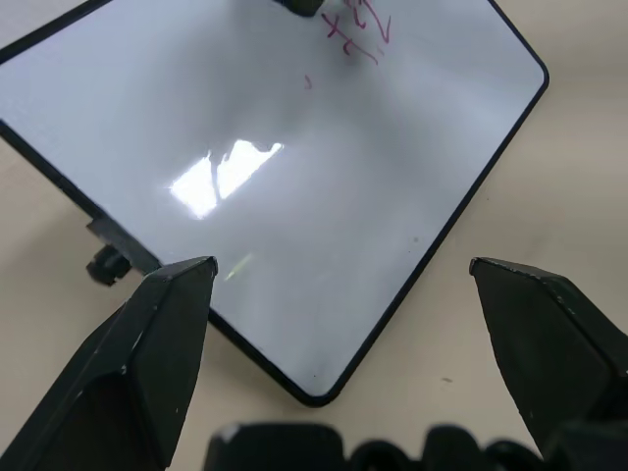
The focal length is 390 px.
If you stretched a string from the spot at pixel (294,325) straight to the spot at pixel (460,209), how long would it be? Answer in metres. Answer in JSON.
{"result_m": 0.111}
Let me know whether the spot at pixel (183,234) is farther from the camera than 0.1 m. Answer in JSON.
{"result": true}
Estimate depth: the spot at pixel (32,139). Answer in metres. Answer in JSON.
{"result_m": 0.123}
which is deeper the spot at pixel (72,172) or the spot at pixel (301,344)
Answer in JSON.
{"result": "spot at pixel (301,344)"}
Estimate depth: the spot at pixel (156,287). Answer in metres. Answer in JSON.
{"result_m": 0.073}
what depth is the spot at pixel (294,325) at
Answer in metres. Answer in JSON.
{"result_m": 0.156}
